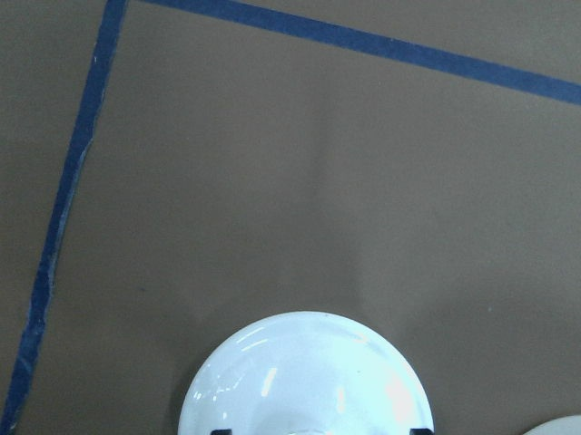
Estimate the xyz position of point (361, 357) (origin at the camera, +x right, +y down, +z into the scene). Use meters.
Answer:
(0.031, 0.060, 0.184)

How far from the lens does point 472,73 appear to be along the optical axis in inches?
7.69

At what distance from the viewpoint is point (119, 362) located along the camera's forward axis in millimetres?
190

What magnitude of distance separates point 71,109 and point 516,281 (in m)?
0.219

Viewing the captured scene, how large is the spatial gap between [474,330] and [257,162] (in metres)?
0.124

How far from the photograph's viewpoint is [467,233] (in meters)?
0.192

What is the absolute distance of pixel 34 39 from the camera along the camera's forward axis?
197mm

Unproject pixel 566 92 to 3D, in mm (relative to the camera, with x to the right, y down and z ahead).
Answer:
(128, -59, 195)

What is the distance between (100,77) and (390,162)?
140mm

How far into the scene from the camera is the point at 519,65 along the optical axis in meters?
0.196

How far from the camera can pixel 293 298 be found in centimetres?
19.0

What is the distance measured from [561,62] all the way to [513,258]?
95mm

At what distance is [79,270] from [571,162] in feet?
0.758

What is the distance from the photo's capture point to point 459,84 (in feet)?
0.640

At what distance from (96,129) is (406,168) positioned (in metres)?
0.144

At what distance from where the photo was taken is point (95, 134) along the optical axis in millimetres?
194

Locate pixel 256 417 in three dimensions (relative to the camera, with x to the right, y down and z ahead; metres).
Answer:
(-0.015, 0.085, 0.181)

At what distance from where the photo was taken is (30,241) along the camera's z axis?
7.60 inches
